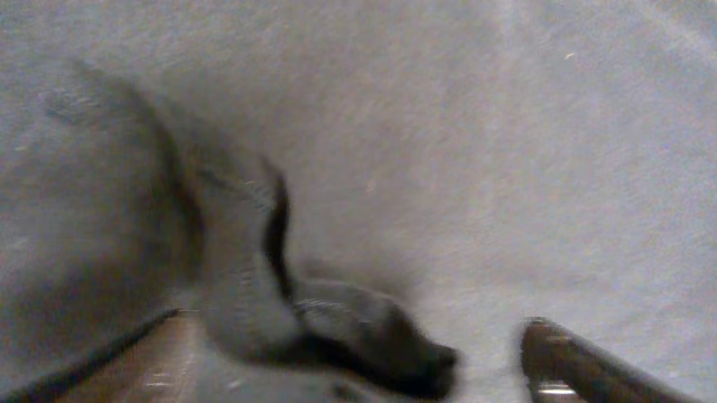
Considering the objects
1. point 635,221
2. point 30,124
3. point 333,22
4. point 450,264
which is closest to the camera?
point 30,124

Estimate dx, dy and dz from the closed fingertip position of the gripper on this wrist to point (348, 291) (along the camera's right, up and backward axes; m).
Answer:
(-0.003, 0.000, -0.044)

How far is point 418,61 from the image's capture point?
14.7 centimetres

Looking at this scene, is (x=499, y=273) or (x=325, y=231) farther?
(x=499, y=273)

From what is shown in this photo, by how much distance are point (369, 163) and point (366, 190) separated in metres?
0.010

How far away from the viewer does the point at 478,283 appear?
0.529 ft

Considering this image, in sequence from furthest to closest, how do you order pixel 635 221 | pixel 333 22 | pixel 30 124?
pixel 635 221 > pixel 333 22 > pixel 30 124

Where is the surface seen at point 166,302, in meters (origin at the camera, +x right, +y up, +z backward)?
(-0.064, -0.033, -0.119)

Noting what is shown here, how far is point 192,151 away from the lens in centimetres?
12.0

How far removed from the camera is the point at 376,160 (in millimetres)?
142

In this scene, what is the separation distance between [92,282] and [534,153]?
0.181 m

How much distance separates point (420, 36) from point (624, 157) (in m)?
0.130

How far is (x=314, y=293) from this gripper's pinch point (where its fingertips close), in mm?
42

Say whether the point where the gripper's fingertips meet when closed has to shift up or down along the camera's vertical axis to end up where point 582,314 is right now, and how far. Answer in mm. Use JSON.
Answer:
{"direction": "down", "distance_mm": 23}

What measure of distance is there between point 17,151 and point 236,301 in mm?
78

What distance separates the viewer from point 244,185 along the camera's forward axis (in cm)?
12.6

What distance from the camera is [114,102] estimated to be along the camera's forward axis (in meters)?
0.112

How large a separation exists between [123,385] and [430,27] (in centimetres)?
15.2

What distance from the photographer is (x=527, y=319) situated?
17.2 cm

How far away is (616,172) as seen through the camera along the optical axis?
18.8 centimetres

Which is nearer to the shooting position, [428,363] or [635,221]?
[428,363]

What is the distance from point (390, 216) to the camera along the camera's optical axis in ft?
0.476

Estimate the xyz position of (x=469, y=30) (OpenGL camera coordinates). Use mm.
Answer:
(47, 73, -154)

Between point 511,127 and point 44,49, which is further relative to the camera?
point 511,127

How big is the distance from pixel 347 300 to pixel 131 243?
76 millimetres

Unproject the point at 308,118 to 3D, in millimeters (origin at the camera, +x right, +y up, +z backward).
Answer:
(-19, 31, -132)

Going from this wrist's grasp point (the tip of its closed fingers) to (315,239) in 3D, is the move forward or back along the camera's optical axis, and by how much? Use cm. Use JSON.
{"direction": "forward", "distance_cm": 4.0}
